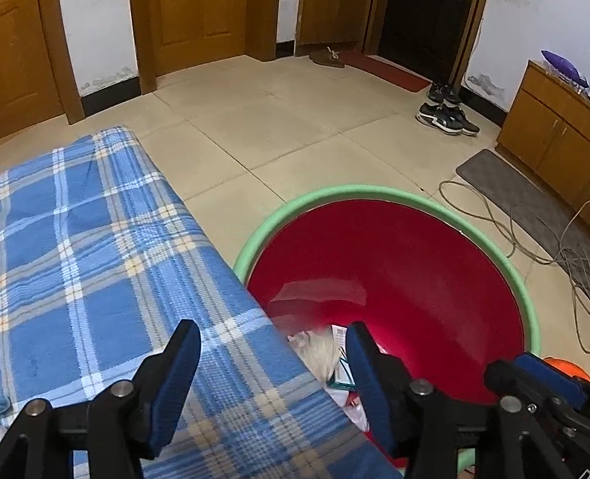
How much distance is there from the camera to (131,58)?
1328 millimetres

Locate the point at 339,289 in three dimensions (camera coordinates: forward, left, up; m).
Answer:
(0.378, -0.054, -0.060)

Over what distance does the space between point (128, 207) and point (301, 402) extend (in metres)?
0.18

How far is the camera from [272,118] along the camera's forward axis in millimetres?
1403

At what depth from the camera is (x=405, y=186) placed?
3.848 feet

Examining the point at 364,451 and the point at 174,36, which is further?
the point at 174,36

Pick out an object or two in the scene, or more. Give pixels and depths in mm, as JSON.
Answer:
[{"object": "shared red basin", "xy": [409, 265], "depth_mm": 324}]

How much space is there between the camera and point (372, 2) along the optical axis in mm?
2005

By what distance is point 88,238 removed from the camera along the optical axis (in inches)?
7.64

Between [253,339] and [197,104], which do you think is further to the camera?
[197,104]

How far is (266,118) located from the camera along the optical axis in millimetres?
1398

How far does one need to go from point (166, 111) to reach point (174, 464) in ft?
5.20

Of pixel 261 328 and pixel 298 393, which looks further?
pixel 261 328

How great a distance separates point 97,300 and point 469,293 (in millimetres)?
315

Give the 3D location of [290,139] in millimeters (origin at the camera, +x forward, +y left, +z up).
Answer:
(1296, 14, 423)

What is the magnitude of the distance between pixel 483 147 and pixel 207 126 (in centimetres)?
146.9

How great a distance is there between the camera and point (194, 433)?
129mm

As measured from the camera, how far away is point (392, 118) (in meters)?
1.55
